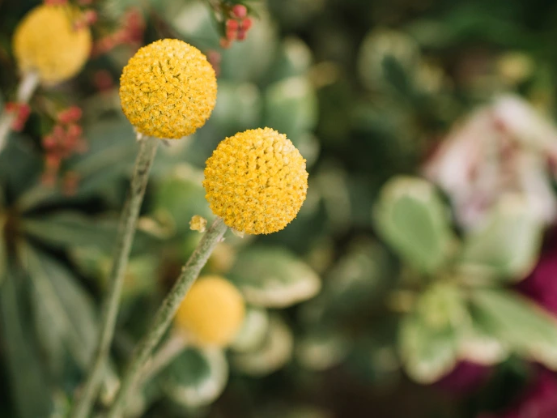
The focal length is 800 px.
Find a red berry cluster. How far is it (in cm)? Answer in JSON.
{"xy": [62, 142], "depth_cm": 30.6}
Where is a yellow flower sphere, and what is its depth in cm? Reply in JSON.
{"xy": [256, 181], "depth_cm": 19.4}
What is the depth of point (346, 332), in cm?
45.4
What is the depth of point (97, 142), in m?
0.335
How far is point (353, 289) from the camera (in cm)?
44.1
